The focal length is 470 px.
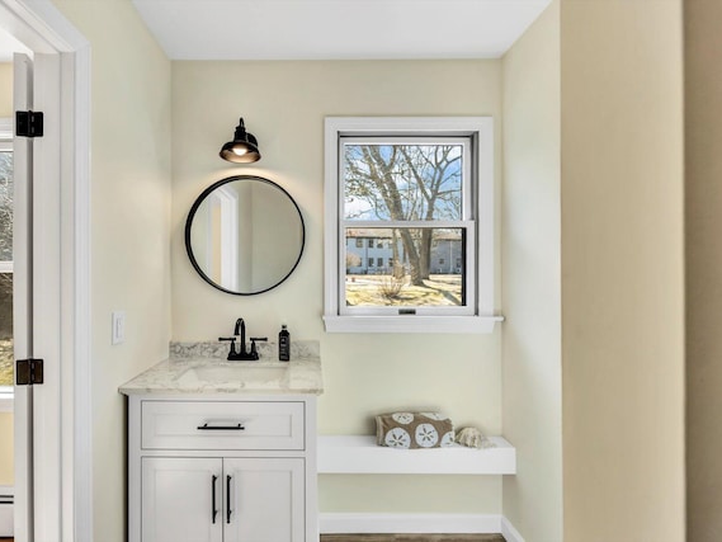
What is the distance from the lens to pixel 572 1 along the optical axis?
47 cm

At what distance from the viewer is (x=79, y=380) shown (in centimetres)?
150

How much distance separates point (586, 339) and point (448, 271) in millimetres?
2214

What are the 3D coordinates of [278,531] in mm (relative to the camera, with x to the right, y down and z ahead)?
(-326, 1023, 1822)

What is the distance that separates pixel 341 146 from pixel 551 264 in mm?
1285

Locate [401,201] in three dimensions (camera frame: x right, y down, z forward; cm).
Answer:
(23, -39, 263)

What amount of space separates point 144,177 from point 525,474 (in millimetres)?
2280

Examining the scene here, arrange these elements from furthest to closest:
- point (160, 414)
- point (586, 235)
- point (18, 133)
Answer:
point (160, 414) → point (18, 133) → point (586, 235)

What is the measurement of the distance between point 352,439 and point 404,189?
54.8 inches

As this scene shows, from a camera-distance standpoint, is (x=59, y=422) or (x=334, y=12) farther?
(x=334, y=12)

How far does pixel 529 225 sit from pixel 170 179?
187 cm

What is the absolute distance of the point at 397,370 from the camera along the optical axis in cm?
255

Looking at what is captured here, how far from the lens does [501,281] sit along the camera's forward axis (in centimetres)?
256

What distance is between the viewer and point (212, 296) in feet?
8.30

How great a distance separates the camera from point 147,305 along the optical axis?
217cm

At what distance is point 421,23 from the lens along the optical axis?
2.17 metres

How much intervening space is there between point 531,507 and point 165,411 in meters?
1.71

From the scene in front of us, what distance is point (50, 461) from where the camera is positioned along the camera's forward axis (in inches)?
57.8

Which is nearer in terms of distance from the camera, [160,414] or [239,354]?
[160,414]

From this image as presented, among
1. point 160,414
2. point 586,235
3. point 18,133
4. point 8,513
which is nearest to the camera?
point 586,235

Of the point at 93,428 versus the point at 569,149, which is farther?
the point at 93,428

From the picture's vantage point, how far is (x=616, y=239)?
396 mm

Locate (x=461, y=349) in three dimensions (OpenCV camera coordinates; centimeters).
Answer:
(55, 43, 256)
